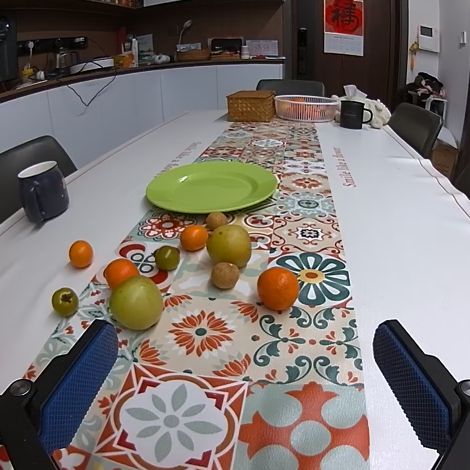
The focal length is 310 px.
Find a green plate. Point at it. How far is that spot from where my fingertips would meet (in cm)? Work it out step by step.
Where the fingertips would meet: pixel (248, 314), depth ≈ 12.9 cm
Green plate: pixel (215, 185), depth ≈ 54.4 cm
Forward = object depth - fingertip depth = 54.4 - 12.9 = 41.5 cm
Right of the fingertips ≈ -5.6 cm
Down from the fingertips ≈ -11.3 cm
Distance = √(forward² + right² + down²) = √(41.5² + (-5.6)² + (-11.3)²) = 43.4 cm
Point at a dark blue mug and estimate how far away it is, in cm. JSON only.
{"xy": [44, 194], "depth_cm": 43.4}
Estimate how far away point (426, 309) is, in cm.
27.6
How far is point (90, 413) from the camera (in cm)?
18.6
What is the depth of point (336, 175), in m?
0.599
